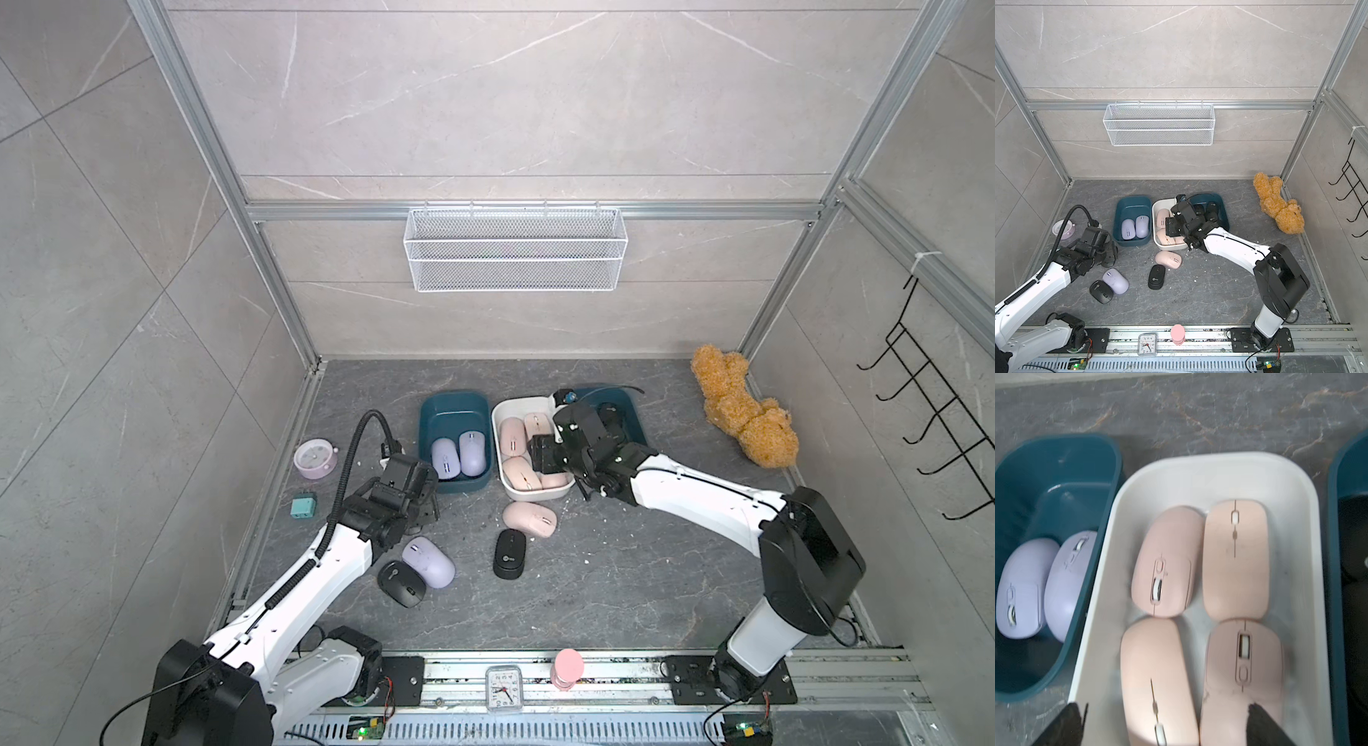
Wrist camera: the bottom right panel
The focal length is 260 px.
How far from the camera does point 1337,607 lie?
0.158m

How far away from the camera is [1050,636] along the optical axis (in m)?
0.258

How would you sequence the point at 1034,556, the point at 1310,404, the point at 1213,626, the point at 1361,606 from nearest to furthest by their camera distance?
1. the point at 1361,606
2. the point at 1213,626
3. the point at 1034,556
4. the point at 1310,404

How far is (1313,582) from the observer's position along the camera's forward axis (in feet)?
0.548

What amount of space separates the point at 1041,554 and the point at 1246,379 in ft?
1.054

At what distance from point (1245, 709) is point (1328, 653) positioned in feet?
0.207

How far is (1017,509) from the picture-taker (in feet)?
0.977

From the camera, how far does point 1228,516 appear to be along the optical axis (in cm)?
24.0

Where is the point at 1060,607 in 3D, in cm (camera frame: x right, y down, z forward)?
(-11.3, 4.2, 22.9)

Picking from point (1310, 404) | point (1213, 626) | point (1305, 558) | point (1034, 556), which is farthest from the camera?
point (1310, 404)

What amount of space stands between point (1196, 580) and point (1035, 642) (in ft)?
0.595

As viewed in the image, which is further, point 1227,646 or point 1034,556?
point 1034,556

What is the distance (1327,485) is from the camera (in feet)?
0.618

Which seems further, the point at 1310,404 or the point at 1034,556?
the point at 1310,404

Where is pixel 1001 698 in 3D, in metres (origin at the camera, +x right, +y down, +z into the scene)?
(-0.136, 0.098, 0.181)

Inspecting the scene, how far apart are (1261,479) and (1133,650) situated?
16.8 centimetres

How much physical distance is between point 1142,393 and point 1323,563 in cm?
33.4

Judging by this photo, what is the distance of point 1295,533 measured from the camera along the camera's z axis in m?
0.211

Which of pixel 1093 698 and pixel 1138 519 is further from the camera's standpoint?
pixel 1138 519

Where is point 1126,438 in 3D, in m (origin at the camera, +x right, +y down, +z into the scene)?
(-0.076, -0.151, 0.347)

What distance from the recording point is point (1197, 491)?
0.781 feet

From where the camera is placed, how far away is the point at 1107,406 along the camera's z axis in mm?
379

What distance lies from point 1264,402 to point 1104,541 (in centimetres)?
25.3
